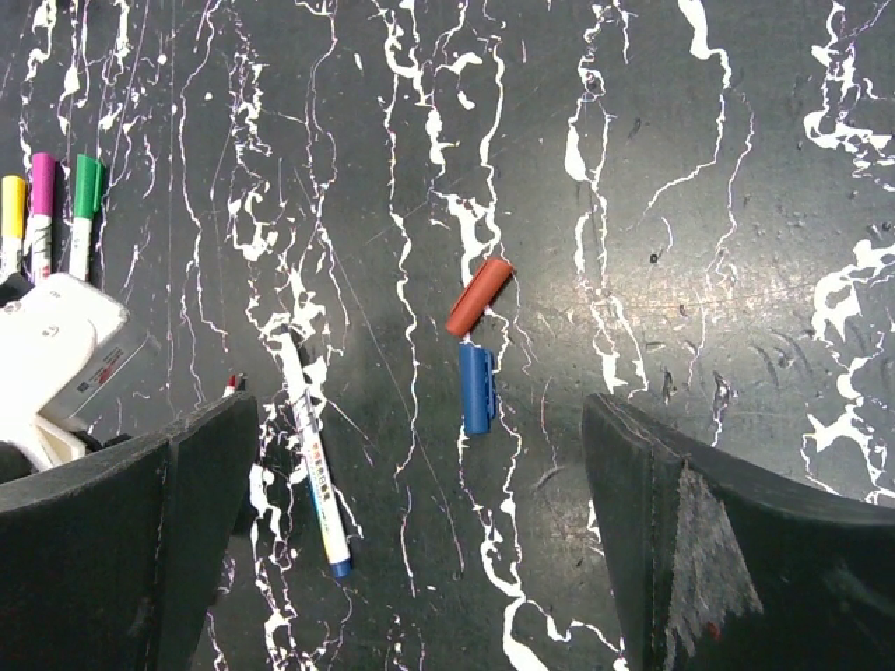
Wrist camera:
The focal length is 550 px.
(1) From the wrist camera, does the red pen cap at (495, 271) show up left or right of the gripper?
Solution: Right.
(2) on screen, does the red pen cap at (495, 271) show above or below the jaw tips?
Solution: Above.
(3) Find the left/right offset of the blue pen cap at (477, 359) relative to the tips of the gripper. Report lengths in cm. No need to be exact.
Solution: Right 2 centimetres.
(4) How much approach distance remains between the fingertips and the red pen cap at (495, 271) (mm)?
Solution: Roughly 104 millimetres.
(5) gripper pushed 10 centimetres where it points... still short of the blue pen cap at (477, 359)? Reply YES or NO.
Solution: NO.
